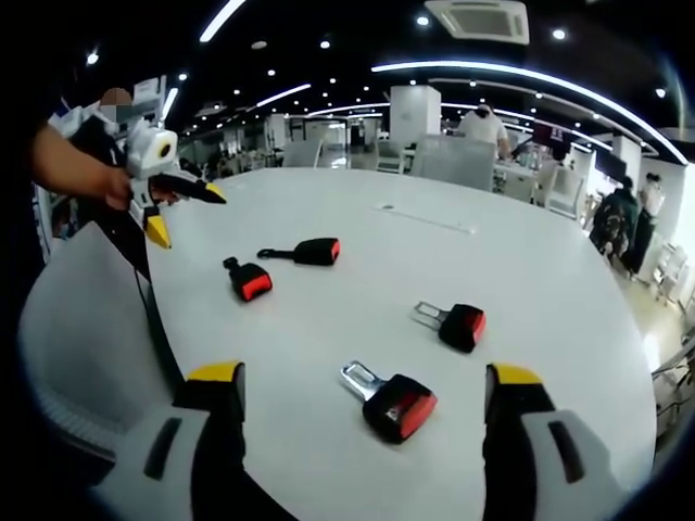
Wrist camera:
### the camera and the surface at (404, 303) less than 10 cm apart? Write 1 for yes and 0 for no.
0

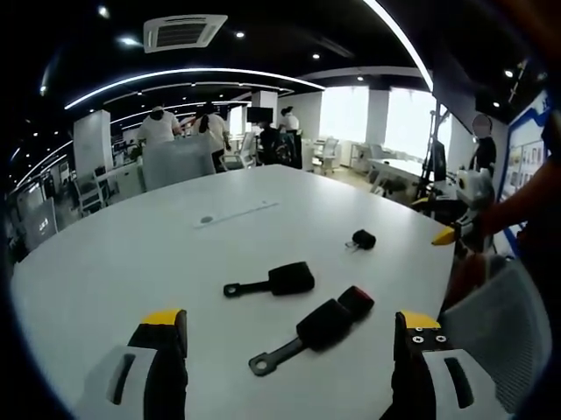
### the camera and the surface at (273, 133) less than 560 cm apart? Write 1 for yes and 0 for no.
1

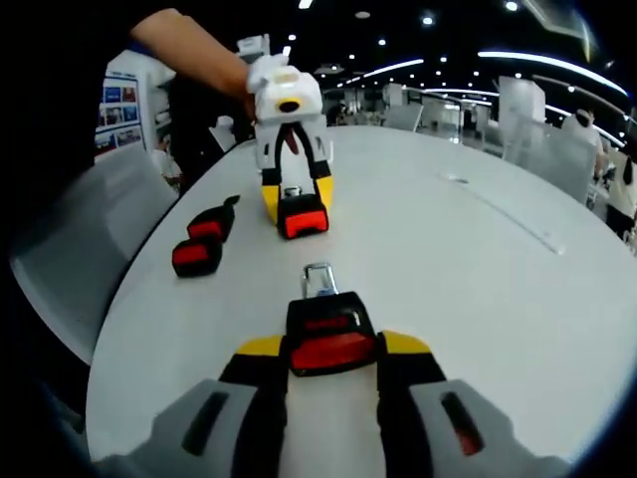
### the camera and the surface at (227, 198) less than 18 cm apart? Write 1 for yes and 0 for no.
0

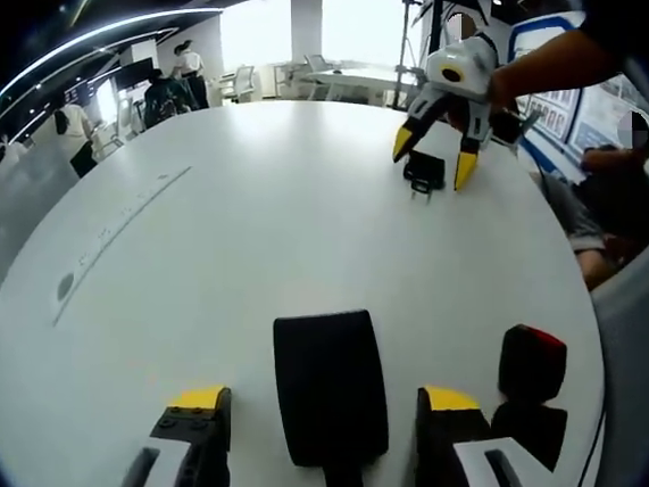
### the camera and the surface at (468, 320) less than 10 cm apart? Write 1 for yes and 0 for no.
0

